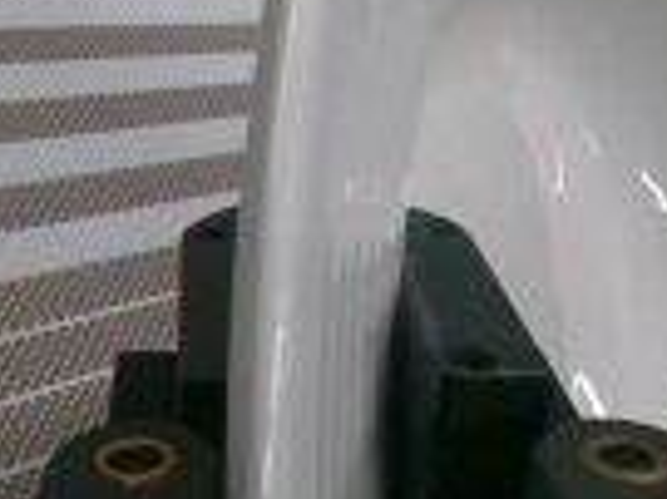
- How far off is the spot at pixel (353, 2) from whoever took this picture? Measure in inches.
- ~3.3 inches
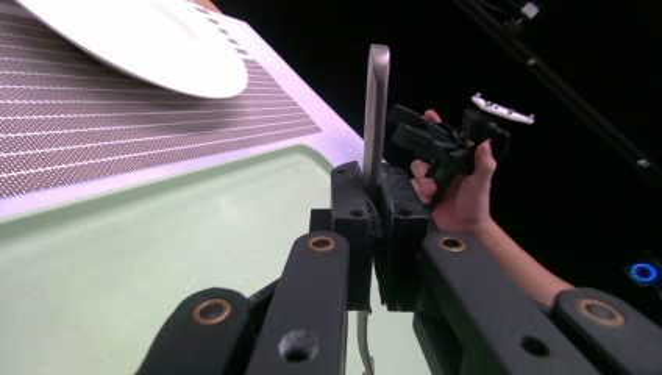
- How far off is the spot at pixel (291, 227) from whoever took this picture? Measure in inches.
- ~11.2 inches
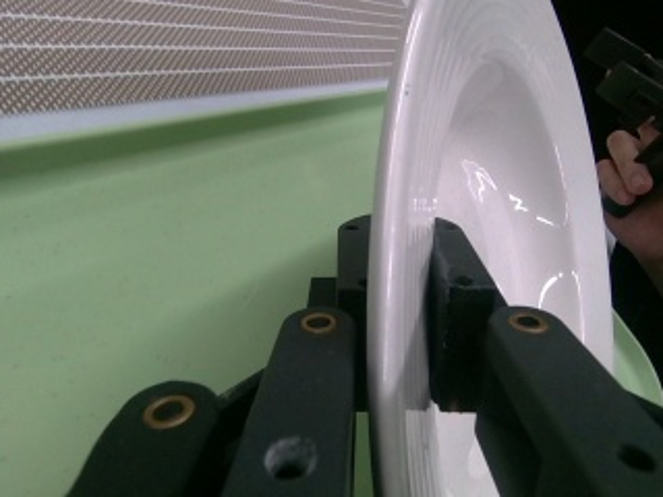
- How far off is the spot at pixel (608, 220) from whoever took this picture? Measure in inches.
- ~16.0 inches
